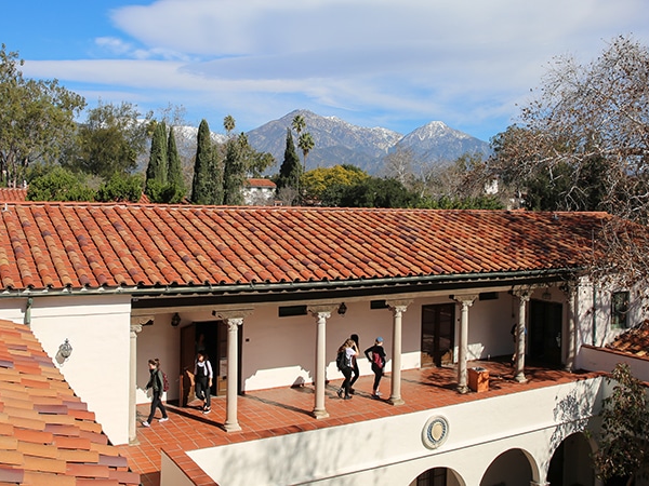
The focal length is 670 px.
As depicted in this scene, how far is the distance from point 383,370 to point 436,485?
8.61 ft

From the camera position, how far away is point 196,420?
39.8ft

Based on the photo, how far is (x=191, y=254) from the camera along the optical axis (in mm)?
11512

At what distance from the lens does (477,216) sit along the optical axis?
1768cm

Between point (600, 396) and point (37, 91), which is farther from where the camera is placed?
point (37, 91)

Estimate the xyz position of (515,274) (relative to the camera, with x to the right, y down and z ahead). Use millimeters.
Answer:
(3964, 664, 14020)

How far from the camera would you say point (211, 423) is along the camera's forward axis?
12.0m

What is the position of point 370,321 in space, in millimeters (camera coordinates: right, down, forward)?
(1050, 1800, 15368)

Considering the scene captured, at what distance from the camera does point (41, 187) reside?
93.7 feet

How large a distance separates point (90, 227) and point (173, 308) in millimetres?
2367

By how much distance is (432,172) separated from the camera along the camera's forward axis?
7805 cm

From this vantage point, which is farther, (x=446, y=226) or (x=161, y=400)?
(x=446, y=226)

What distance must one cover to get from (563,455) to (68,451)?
45.0 feet

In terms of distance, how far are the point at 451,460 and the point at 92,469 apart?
8.85m

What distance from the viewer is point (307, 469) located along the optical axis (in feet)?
34.0

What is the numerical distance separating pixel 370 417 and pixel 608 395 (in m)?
5.86

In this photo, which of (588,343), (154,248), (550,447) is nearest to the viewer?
(154,248)

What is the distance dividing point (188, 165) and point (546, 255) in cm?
5007

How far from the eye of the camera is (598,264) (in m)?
15.2

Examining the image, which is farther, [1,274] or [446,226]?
[446,226]

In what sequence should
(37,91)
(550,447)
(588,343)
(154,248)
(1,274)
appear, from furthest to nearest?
(37,91), (588,343), (550,447), (154,248), (1,274)

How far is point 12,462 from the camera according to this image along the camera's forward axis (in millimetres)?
4025

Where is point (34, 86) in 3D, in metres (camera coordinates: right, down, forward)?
(-17.92, -9.64, 40.68)
